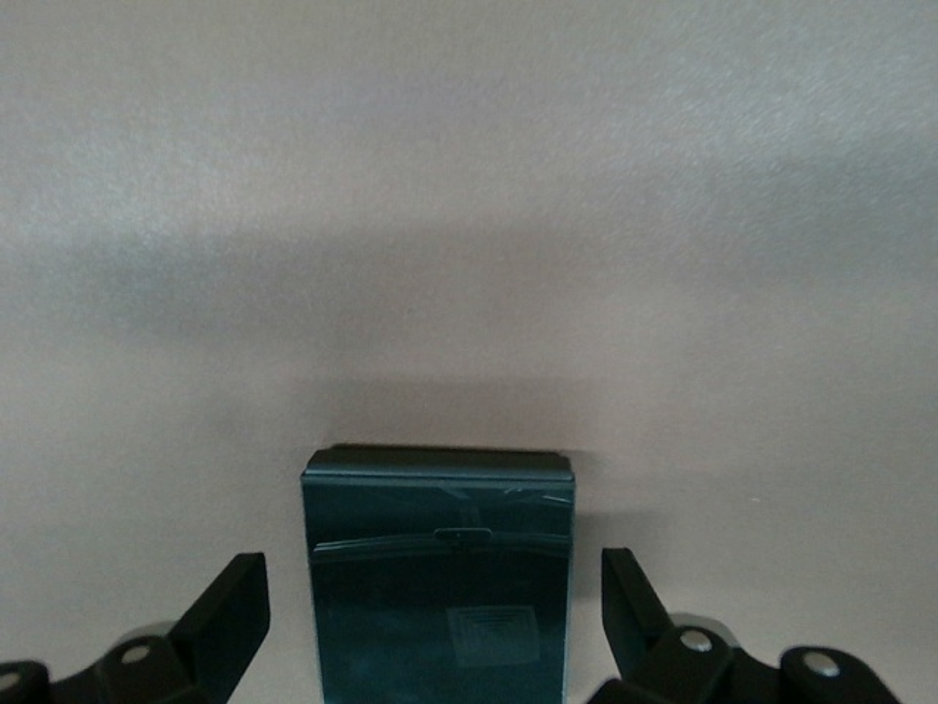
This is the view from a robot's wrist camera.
Relative to the camera, the glossy black rectangular phone at <438, 580> sits at a depth of 14.6 cm.
The lateral shift required before the jaws line up with the glossy black rectangular phone at <438, 580> is 0.2 cm to the right.
